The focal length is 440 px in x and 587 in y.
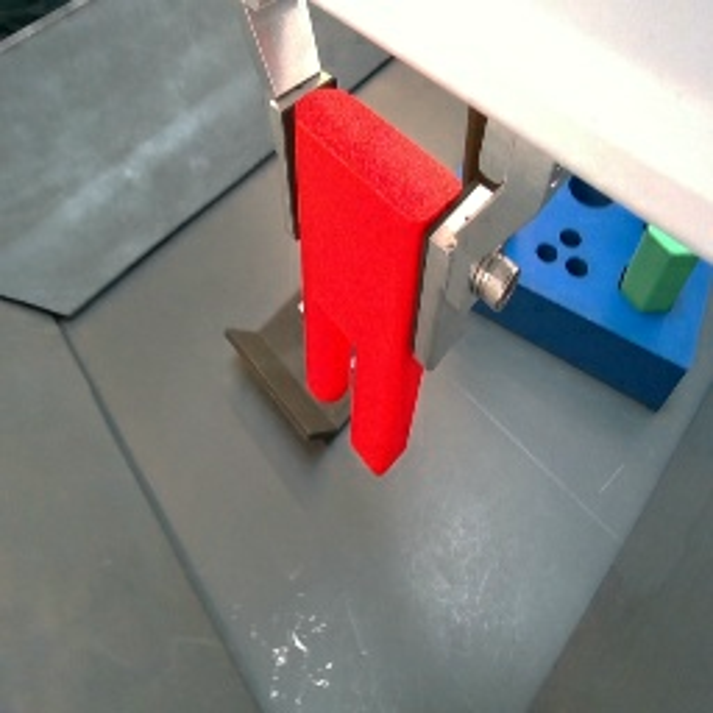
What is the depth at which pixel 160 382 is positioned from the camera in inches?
16.91

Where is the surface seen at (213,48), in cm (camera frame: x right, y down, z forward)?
(-16.7, -28.5, 53.3)

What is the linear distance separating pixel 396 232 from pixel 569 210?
0.362 meters

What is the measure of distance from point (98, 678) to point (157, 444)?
0.166 metres

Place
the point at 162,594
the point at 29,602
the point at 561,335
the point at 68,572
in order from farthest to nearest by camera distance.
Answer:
1. the point at 561,335
2. the point at 162,594
3. the point at 68,572
4. the point at 29,602

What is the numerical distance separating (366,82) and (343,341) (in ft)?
1.741

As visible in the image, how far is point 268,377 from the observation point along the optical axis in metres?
0.378

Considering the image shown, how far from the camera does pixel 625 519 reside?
32.9 cm

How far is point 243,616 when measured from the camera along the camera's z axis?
328 mm

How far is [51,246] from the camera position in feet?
1.535

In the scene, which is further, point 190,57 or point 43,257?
point 190,57

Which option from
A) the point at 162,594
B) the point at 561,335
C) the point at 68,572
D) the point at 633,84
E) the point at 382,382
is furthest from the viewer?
the point at 561,335

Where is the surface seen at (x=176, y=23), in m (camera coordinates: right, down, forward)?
(-0.206, -0.300, 0.517)

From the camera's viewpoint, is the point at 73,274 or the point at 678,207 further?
the point at 73,274

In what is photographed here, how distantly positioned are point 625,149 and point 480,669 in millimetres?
303

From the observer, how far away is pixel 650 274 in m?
0.328

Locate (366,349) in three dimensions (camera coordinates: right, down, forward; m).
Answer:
(0.006, -0.002, 0.145)

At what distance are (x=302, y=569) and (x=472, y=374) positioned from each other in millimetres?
196

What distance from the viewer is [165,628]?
300mm

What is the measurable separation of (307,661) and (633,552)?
23.9 centimetres

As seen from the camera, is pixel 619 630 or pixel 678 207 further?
pixel 619 630

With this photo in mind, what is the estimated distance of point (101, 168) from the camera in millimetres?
486

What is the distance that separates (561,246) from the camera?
386 millimetres
